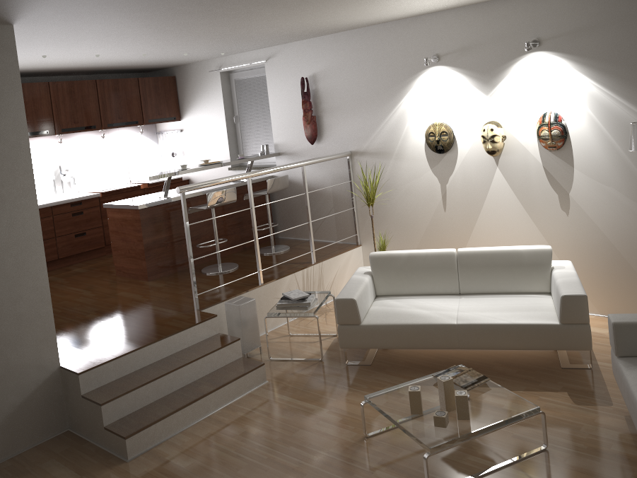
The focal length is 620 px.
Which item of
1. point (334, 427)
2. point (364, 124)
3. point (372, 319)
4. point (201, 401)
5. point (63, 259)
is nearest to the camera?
point (334, 427)

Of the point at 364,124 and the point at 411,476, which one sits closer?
the point at 411,476

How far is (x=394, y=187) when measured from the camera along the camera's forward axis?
6.51m

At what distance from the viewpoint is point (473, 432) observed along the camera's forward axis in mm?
3458

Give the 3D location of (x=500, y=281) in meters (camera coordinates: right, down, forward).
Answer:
(1.44, 0.32, 5.05)

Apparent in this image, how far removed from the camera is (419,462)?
3707mm

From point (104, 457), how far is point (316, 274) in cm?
284

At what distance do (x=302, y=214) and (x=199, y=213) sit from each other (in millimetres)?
1280

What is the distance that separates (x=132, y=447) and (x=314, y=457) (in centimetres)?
114

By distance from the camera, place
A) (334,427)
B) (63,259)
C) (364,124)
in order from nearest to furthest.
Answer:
(334,427), (364,124), (63,259)

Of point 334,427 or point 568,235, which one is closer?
point 334,427

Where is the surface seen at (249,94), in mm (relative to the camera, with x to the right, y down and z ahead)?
(-893, -1851, 7788)

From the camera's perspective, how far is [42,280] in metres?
4.27

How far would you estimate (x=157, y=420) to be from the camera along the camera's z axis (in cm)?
418

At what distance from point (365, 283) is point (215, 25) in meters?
2.46

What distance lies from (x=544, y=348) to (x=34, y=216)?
3.61 metres

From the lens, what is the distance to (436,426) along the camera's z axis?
3.54 meters

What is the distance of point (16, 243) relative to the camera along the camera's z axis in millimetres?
4114

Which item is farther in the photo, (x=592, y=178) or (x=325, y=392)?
(x=592, y=178)

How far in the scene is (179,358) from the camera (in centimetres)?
475

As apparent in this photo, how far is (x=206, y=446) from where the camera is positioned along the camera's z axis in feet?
13.5

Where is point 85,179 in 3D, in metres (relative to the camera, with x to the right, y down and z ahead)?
(-3.14, -0.79, 8.24)

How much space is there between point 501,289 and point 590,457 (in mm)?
1658
